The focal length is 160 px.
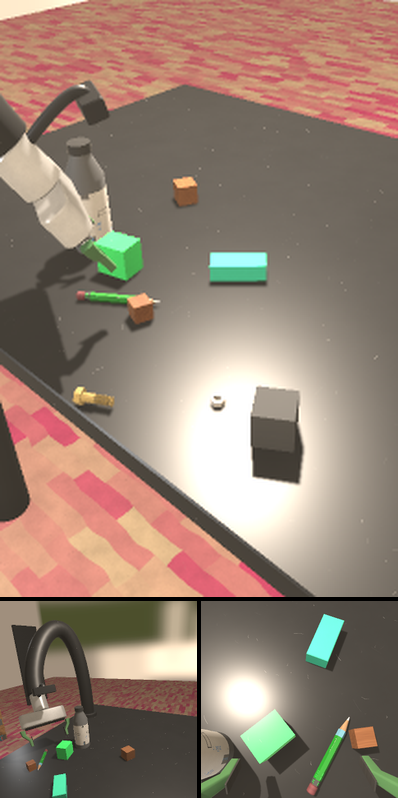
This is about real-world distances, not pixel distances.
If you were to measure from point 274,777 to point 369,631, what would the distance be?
0.824ft

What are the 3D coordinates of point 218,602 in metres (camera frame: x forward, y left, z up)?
(0.269, 0.135, 0.161)

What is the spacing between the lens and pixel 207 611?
0.866 ft

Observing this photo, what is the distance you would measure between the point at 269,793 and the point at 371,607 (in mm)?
313

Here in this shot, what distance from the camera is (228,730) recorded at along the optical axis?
8.41 inches

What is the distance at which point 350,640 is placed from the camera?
251mm

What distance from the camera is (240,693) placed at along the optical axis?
0.745 ft

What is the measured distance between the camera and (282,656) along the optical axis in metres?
0.243

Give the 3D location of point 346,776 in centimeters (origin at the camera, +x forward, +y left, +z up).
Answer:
(20.0, -5.7, -9.5)

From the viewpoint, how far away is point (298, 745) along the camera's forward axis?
209 mm

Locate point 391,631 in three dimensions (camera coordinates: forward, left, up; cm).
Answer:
(25.6, -14.2, 10.5)

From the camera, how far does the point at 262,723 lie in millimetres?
174

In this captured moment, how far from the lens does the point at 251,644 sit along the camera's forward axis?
248 mm

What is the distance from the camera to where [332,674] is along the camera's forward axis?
0.775 ft
